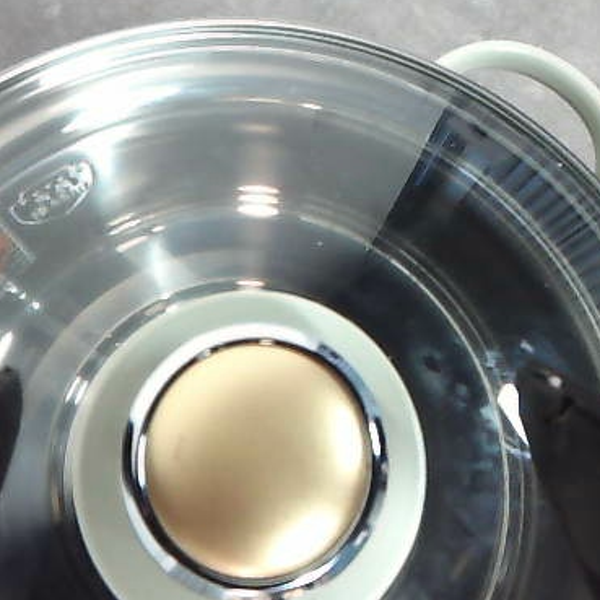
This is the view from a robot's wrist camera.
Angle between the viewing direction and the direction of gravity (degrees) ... 14
